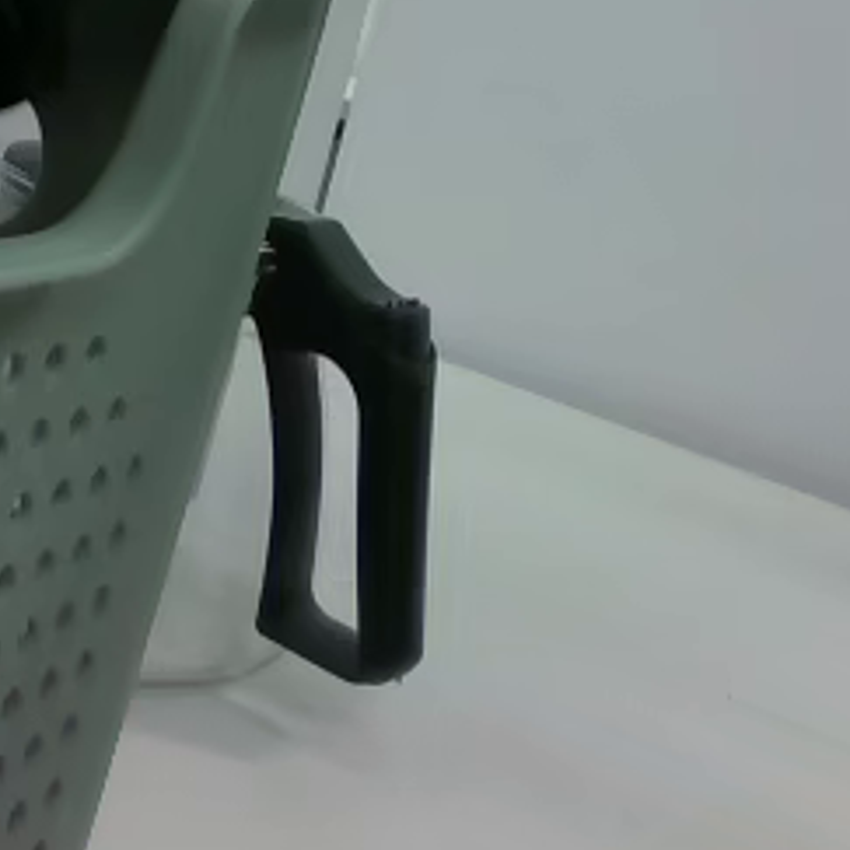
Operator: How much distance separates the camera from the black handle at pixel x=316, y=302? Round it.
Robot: It's 0.49 m away.
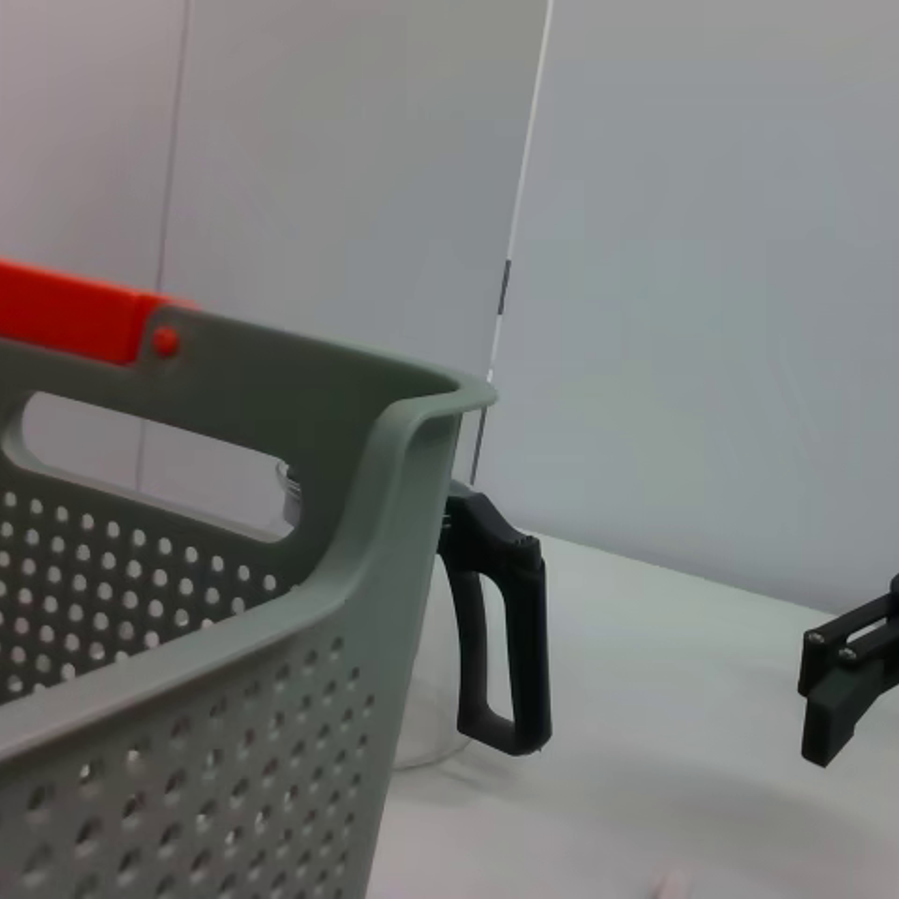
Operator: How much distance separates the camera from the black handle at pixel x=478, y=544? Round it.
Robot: It's 0.46 m away.
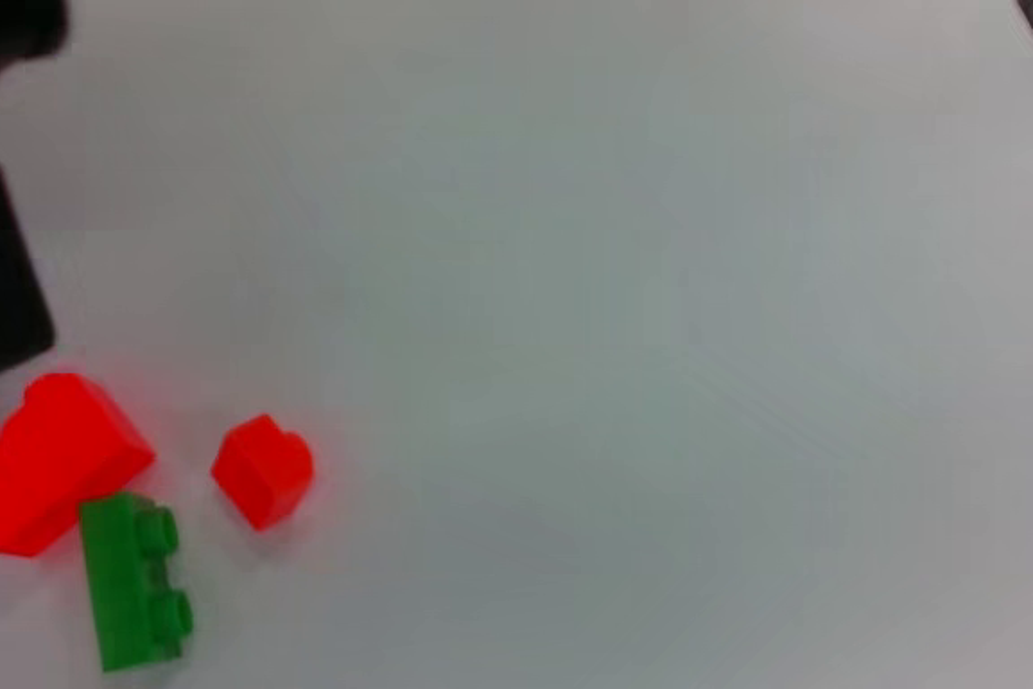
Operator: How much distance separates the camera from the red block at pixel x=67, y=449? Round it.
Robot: It's 0.20 m away.
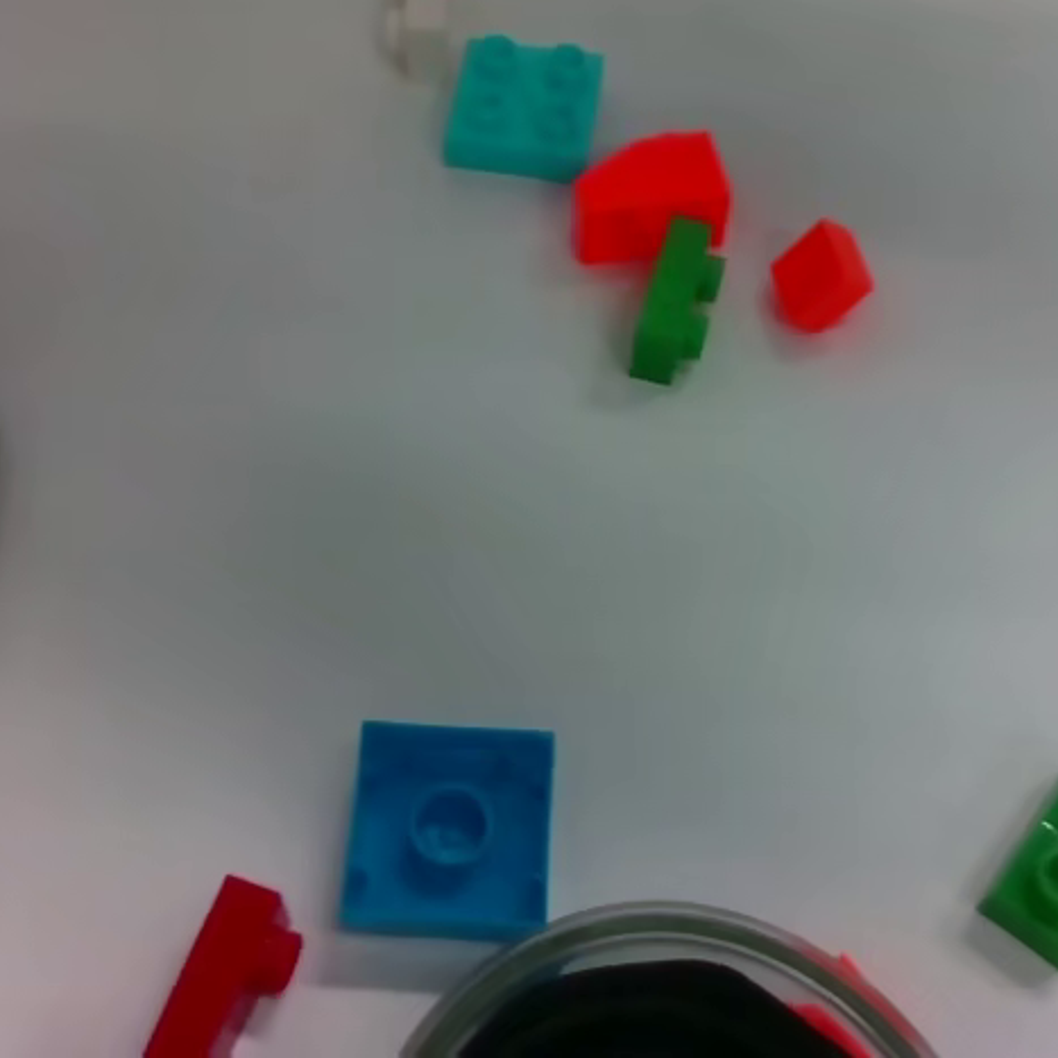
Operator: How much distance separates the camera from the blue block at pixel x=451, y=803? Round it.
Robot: It's 0.22 m away.
